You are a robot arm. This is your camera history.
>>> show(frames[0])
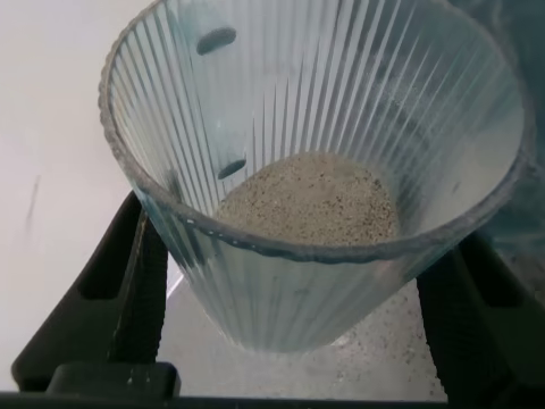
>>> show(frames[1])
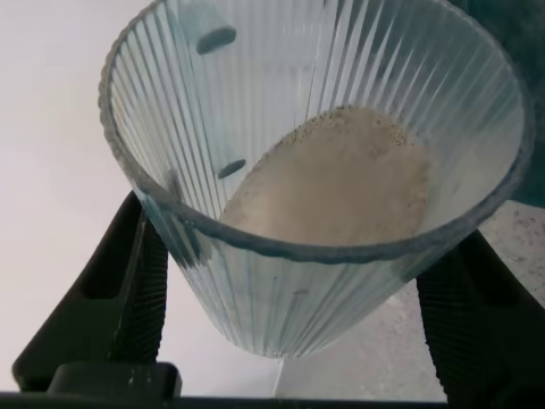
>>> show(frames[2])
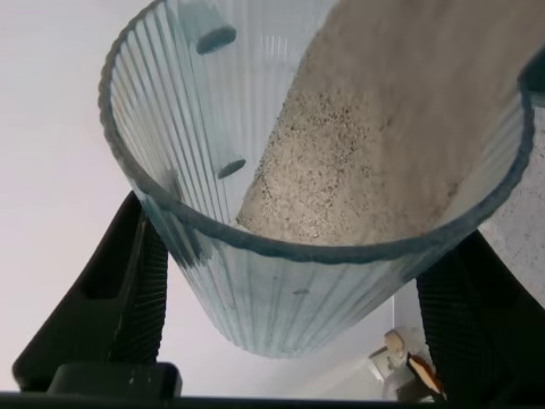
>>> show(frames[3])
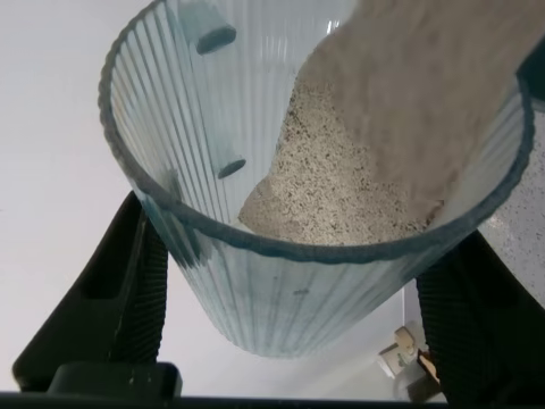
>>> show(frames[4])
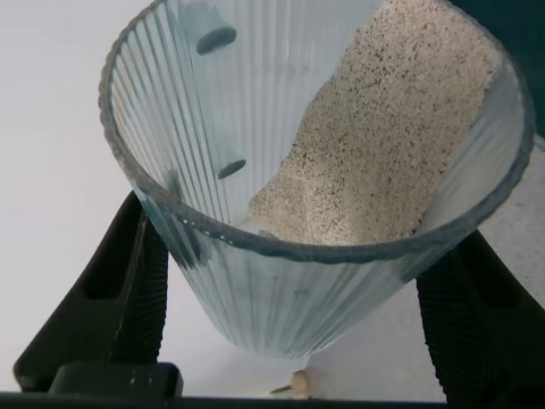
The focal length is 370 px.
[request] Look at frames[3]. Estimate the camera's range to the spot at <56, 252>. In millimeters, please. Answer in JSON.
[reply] {"answer_mm": 376}
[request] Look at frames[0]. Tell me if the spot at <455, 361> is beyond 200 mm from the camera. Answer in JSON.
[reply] {"answer": false}
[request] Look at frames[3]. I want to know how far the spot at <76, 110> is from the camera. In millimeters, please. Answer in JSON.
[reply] {"answer_mm": 304}
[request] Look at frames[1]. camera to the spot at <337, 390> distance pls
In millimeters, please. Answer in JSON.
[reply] {"answer_mm": 636}
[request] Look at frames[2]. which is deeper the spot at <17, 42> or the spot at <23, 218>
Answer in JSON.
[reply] {"answer": "spot at <23, 218>"}
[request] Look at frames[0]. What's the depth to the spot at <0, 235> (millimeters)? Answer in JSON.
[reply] {"answer_mm": 337}
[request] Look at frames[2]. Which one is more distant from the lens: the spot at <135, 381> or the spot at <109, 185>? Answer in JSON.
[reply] {"answer": "spot at <109, 185>"}
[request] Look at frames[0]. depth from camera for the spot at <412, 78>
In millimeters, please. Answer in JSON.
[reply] {"answer_mm": 113}
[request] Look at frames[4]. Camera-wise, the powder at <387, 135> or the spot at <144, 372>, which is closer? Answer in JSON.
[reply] {"answer": "spot at <144, 372>"}
